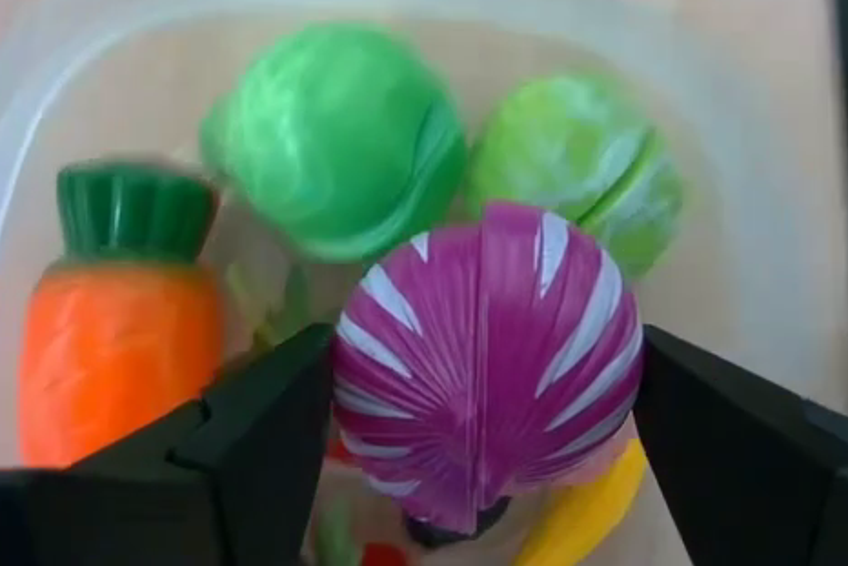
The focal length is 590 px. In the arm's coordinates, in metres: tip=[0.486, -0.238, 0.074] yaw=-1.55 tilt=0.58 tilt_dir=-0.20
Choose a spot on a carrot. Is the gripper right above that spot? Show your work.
Carrot: pixel (122, 324)
Spot straight below the gripper: (479, 349)
Gap right in the image ≈ -0.068 m
Gap up in the image ≈ 0.004 m
Image right, in the arm's axes = (cos(yaw), sin(yaw)) = (cos(-1.55), sin(-1.55)) = (0.021, -1.000)
Image up, in the arm's axes = (-sin(yaw), cos(yaw)) = (1.000, 0.021)
Move = gap right × image right + gap up × image up = -0.068 × (0.021, -1.000) + 0.004 × (1.000, 0.021) = (0.003, 0.068) m
Goal = tip + move = (0.486, -0.238) + (0.003, 0.068) = (0.489, -0.170) m
Length of the move = √(0.003² + 0.068²) = 0.068 m
Lined up (within 0.02 m)? 0.068 ≥ 0.02, so no
